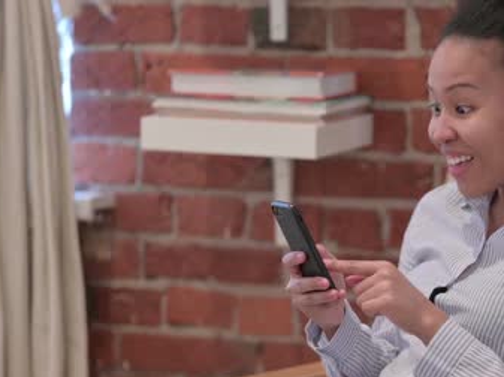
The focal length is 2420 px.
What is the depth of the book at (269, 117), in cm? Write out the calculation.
Endpoints: (152, 113), (364, 113)
Physical size ≈ 35.7 cm
Apparent size = 364 - 152 = 212 px
Depth = focal length * physical size / apparent size = 2420 * 35.7 / 212 = 407.5 cm
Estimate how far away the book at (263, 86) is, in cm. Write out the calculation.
Endpoints: (170, 83), (357, 86)
Physical size ≈ 31.3 cm
Apparent size = sqrt((357 - 170)^2 + (86 - 83)^2) = 187 px
Depth = focal length * physical size / apparent size = 2420 * 31.3 / 187 = 405.1 cm
